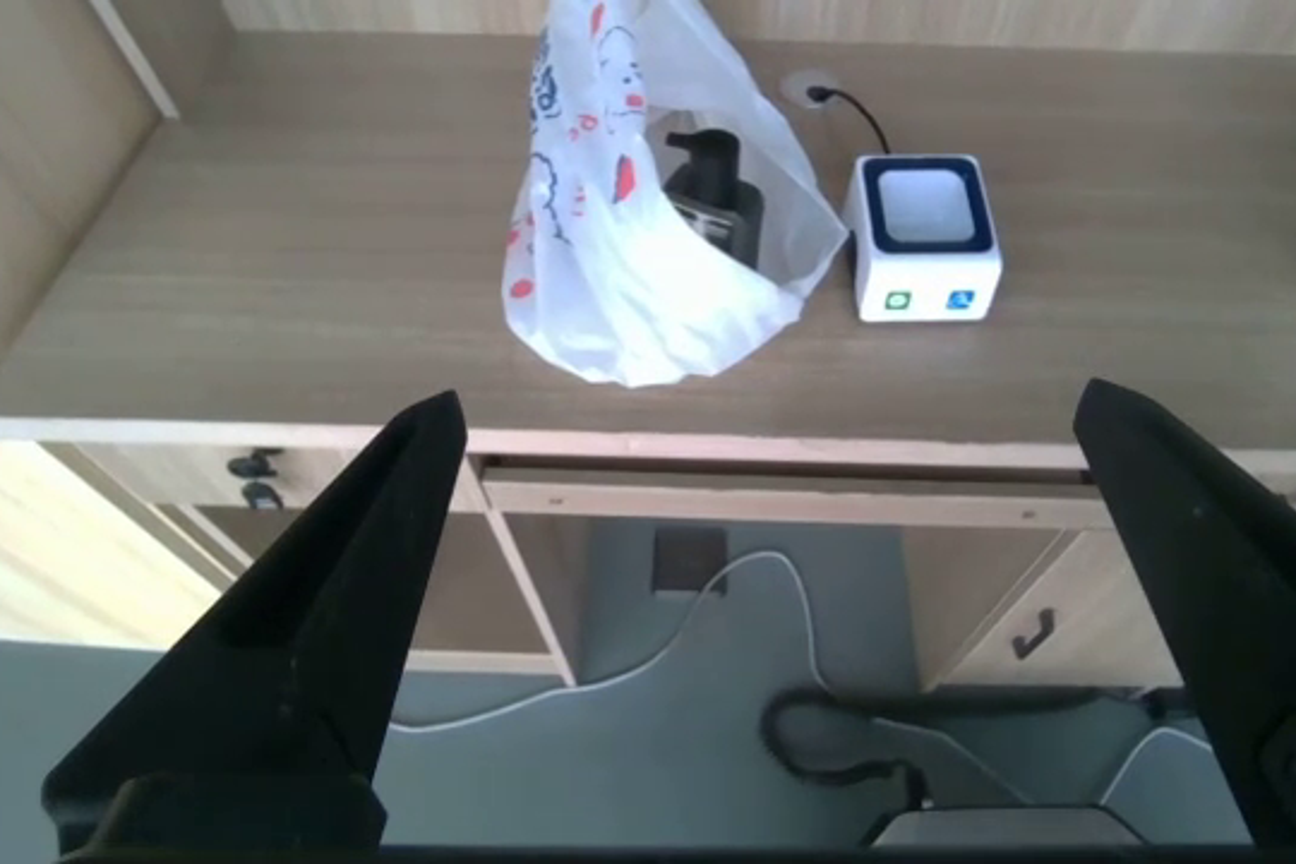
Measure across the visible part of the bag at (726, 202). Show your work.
True size ≈ 21.3 cm
Opposite edges: (527, 174), (836, 218)
Apparent size = √((836 - 527)² + (218 - 174)²) = 312 px
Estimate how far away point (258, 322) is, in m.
0.564
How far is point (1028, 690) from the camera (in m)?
1.128
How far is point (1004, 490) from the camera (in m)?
0.604
